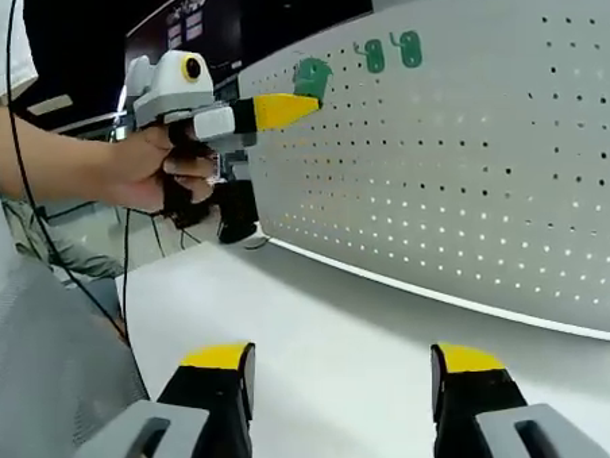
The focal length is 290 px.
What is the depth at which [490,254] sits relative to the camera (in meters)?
0.271

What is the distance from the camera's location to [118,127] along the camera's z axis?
4.764 metres

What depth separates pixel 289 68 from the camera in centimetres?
40.9

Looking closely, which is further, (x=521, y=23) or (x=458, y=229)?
(x=458, y=229)

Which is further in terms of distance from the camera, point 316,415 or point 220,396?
point 316,415

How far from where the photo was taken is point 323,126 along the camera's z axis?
1.314 ft

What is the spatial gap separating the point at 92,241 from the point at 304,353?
4.197m

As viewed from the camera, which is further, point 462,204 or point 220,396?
point 462,204

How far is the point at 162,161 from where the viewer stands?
23.8cm

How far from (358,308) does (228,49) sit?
682 mm

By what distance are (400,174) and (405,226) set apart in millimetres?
67

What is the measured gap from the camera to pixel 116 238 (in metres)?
3.181

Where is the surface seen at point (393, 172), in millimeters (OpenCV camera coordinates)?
(109, -70, 337)

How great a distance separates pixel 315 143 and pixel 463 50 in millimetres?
263

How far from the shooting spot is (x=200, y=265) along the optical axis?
0.571 m

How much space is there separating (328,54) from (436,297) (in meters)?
0.368

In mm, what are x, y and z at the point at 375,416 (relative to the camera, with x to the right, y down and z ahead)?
(57, 167, 207)

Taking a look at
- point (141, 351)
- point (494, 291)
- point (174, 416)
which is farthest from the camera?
point (141, 351)

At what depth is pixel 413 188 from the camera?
32.3 cm

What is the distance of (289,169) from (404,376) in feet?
1.234

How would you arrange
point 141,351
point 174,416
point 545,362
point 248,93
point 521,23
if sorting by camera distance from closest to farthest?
point 174,416 → point 521,23 → point 545,362 → point 141,351 → point 248,93

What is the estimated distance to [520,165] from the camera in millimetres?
215

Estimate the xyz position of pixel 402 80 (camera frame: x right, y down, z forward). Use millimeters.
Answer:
(109, -169, 280)
